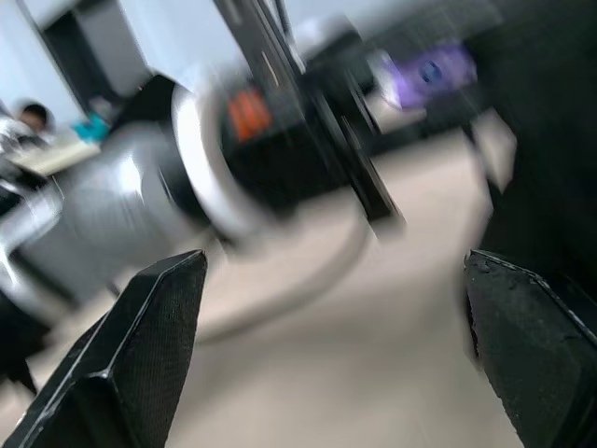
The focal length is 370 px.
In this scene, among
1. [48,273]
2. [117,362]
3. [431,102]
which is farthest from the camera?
[48,273]

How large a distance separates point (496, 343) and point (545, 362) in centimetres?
1.7

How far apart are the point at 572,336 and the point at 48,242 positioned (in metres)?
0.190

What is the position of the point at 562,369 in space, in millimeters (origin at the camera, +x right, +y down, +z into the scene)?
(46, 25, 61)

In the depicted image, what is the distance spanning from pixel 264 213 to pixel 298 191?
14 mm

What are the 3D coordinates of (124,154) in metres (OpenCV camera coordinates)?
(-0.067, -0.027, 0.149)

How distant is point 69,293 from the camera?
0.178m

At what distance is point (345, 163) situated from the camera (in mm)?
110

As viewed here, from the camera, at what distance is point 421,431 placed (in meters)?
0.144

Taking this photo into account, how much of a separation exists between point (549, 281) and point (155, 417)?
81 mm

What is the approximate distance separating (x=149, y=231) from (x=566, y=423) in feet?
0.453

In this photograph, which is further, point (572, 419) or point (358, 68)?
point (358, 68)

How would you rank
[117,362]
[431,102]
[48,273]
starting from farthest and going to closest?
1. [48,273]
2. [431,102]
3. [117,362]

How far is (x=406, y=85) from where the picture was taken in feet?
0.323

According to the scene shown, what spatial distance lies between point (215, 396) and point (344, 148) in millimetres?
166

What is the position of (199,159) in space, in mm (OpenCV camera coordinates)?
(-28, -20, 115)

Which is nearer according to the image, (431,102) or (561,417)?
(561,417)

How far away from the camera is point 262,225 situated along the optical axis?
0.123 metres

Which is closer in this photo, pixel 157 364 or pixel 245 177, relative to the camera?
pixel 157 364

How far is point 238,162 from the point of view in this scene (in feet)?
0.373

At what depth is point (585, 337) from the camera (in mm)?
61

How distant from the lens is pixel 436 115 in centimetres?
9.9

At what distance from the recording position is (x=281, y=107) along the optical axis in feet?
0.341
